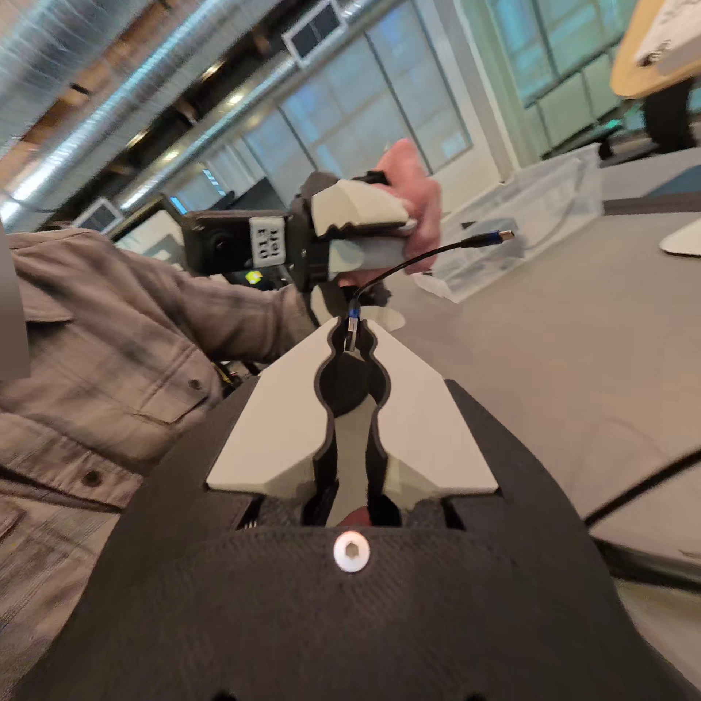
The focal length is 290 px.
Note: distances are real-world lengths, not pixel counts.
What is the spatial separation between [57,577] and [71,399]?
0.137 meters

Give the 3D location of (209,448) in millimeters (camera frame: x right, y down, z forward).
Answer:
(-34, 24, 72)

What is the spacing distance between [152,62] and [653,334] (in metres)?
3.748

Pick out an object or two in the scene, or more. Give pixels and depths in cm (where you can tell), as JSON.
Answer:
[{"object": "clear plastic box", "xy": [531, 212]}, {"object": "blue-collared USB-A plug", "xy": [351, 336], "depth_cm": 14.1}]

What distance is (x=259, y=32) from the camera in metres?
3.461

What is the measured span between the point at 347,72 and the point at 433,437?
229.44 inches

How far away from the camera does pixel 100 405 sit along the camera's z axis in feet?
0.896

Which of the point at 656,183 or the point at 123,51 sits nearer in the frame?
the point at 656,183

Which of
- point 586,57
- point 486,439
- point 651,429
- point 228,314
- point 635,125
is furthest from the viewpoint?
point 586,57

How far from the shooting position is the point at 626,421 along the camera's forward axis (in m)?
0.204

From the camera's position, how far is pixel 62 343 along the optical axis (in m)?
0.277

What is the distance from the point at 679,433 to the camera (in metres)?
0.182

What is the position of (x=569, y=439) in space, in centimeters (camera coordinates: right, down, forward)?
(16.2, 6.5, 21.7)

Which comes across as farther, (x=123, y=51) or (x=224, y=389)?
(x=123, y=51)

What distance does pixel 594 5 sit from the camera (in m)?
3.849

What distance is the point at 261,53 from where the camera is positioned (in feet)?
12.353

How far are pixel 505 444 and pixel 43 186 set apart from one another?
14.066 feet

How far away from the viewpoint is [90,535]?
215 millimetres
